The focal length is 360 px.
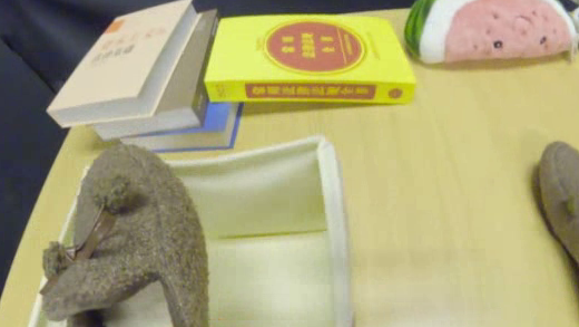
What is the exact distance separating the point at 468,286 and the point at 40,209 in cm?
55.4

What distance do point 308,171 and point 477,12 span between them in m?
0.390

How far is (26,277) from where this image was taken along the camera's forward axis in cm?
34.9

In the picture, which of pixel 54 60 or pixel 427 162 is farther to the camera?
pixel 54 60

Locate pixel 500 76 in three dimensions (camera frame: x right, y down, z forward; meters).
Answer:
(0.334, -0.150, 0.465)

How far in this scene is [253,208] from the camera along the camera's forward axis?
279 millimetres

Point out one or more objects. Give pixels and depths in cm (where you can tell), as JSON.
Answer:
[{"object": "brown fuzzy slipper", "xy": [139, 241]}, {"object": "watermelon plush", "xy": [490, 21], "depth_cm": 40.5}, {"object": "open cream storage box", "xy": [336, 258]}, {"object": "yellow book", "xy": [310, 59], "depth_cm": 44.4}]

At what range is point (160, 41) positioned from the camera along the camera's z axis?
452 mm

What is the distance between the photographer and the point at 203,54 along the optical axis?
0.477 m

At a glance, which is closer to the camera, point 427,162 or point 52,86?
point 427,162

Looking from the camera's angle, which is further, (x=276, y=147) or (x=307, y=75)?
(x=307, y=75)

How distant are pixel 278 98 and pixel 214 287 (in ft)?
0.878

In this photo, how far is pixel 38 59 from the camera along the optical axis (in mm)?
729

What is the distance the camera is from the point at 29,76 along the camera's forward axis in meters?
0.722

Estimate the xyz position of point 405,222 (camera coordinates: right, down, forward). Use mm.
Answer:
(118, 65, 339)

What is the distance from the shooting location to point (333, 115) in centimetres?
45.1

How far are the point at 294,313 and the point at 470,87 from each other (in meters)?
0.409

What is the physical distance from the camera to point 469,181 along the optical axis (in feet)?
1.174
